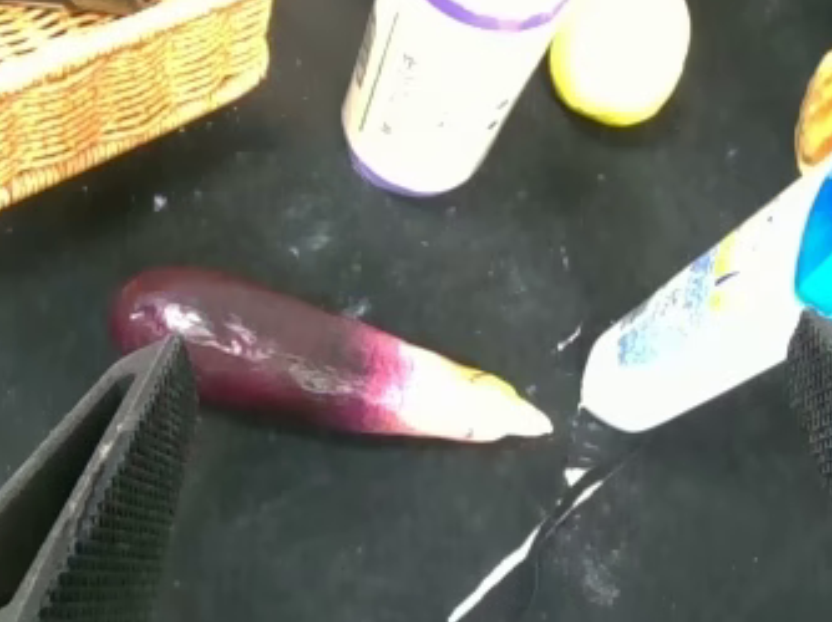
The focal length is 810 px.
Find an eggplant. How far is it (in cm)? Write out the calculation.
Pixel: (295, 359)
Endpoints: (116, 305), (506, 435)
Size in the image = sqrt((506 - 116)**2 + (435 - 305)**2) = 411 px
Real size ~ 15.1 cm
Depth = focal length * real size / size in the image = 810 * 15.1 / 411 = 29.8 cm
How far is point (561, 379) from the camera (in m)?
0.35
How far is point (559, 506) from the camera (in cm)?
32.8
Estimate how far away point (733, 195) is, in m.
0.42
